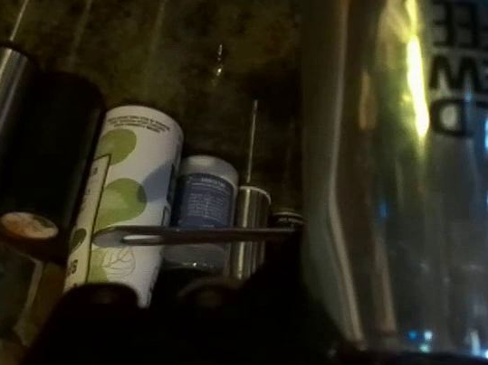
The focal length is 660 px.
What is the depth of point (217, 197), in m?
0.431
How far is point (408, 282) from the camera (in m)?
0.120
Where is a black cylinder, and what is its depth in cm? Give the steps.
Pixel: (62, 109)
Edge pixels: (26, 239), (72, 74)
Span in pixels = sqrt((72 - 26)^2 + (239 - 74)^2) = 171 px
Real span: about 9.8 cm
Depth = focal length * real span / span in pixels = 660 * 9.8 / 171 = 37.8 cm
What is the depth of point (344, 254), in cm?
12.6
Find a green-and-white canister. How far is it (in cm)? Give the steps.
Pixel: (127, 197)
Edge pixels: (83, 193), (170, 211)
Span in pixels = sqrt((170 - 83)^2 + (211 - 193)^2) = 89 px
Real span: about 4.9 cm
Depth = focal length * real span / span in pixels = 660 * 4.9 / 89 = 36.3 cm
